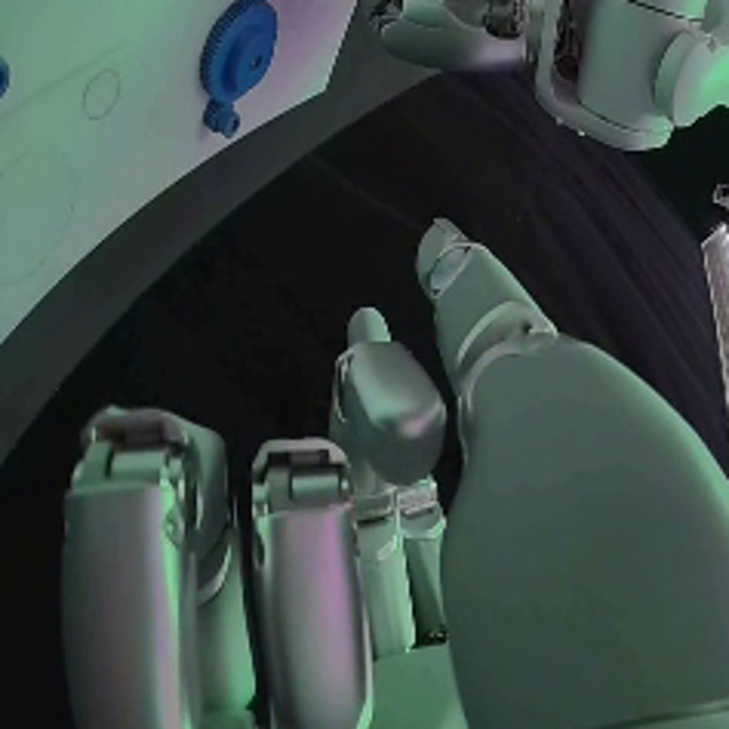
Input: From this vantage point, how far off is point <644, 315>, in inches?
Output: Looks like 52.3 in.
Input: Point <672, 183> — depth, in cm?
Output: The camera is 207.4 cm from point <672, 183>.
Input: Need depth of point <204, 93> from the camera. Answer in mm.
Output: 258 mm from the camera.
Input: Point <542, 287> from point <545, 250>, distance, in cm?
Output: About 14.9 cm apart.
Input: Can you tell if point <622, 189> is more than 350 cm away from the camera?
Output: no
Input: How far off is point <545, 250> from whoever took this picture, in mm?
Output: Point <545, 250> sits about 1172 mm away.
